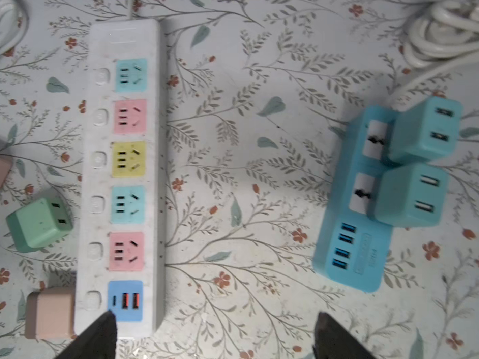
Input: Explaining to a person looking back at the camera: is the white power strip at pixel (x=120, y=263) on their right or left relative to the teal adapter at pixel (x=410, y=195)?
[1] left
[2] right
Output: 2
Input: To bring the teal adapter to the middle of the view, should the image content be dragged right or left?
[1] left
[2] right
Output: 1
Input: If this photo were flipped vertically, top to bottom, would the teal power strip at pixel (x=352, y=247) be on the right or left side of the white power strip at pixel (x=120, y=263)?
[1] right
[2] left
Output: 1
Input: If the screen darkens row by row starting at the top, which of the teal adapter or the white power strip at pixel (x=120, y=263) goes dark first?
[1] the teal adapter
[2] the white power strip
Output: 1
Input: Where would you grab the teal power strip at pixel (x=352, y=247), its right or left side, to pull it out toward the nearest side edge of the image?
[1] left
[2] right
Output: 2
